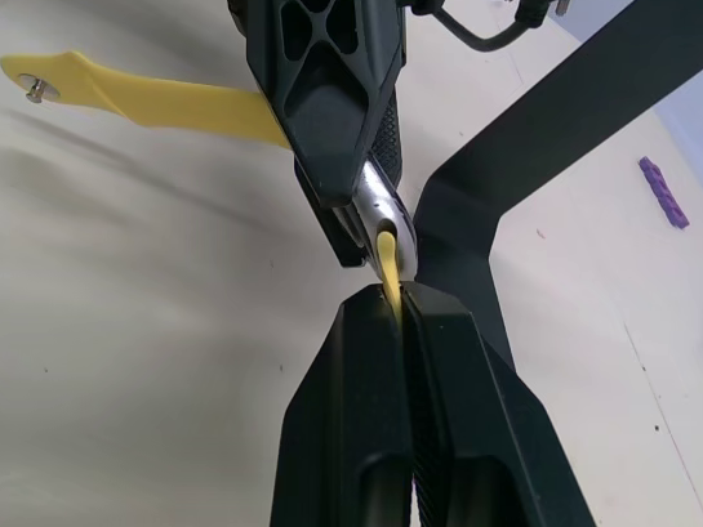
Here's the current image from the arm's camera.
Straight-line distance, the strap at x=148, y=94 to point x=12, y=108: 0.067 meters.
The depth of the strap at x=148, y=94 is 0.120 meters.
Going straight from point x=133, y=326 to point x=520, y=392 covers 0.110 meters.
From where the picture was taken, point x=185, y=182 is about 0.177 meters away.
The image puts point x=12, y=108 at a depth of 0.154 meters.
Point x=538, y=174 lies at roughly 0.237 meters from the camera.
